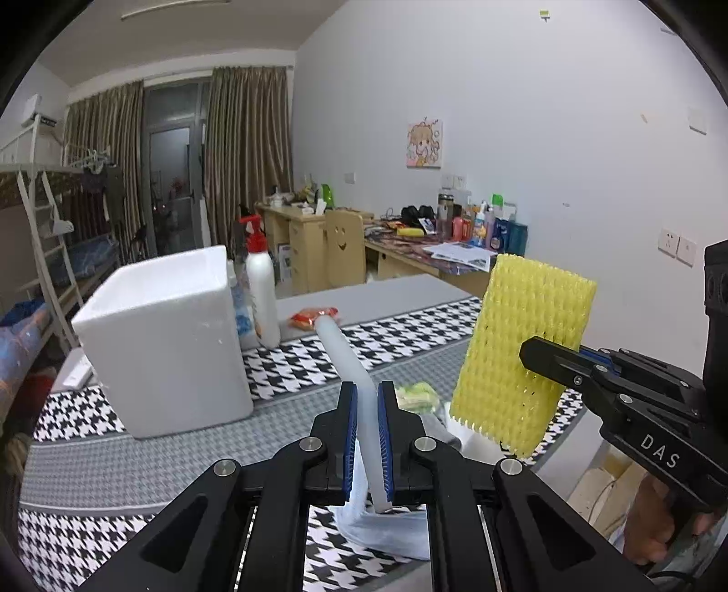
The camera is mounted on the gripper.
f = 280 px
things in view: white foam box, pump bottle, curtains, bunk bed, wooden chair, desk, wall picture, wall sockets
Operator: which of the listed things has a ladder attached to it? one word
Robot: bed
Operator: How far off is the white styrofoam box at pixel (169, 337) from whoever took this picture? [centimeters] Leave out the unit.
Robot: 20.4
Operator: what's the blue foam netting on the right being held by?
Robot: the netting is yellow, held by a black gripper
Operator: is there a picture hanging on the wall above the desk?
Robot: yes, there's one on the wall
